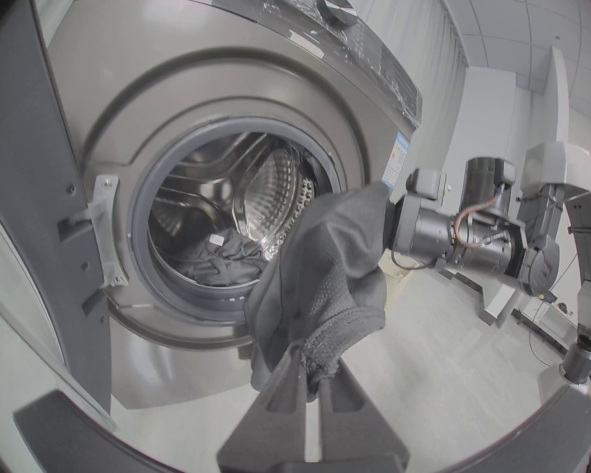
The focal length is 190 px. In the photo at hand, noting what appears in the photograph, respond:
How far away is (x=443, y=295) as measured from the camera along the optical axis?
4.524 feet

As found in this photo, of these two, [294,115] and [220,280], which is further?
[220,280]

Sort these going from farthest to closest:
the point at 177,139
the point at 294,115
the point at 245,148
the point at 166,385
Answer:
the point at 245,148, the point at 166,385, the point at 294,115, the point at 177,139

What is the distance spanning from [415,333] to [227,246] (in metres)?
1.02

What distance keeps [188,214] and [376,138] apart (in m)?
0.46

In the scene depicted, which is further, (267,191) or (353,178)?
(267,191)

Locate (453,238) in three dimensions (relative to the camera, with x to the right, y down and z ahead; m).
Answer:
(0.160, 0.001, 0.151)

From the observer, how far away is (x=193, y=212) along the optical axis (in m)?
0.45

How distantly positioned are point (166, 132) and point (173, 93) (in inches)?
1.53

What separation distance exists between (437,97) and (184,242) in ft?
7.43

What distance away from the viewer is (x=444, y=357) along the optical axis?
2.165 feet

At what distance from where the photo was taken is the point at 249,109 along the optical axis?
7.04 inches

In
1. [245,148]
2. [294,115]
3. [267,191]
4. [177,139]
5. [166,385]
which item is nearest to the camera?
[177,139]

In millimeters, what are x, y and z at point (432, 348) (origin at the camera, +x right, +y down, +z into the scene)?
(700, 575, 717)

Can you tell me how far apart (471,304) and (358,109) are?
2.15m

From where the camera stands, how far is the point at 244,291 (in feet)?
1.19

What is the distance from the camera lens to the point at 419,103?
304mm

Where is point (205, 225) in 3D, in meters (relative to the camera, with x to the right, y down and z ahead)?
(-0.244, -0.032, 0.482)

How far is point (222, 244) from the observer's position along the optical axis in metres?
0.45

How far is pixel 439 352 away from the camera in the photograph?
27.07 inches

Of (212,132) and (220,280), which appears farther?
(220,280)

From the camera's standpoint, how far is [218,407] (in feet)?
1.16

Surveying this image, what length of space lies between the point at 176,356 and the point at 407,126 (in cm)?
62.0
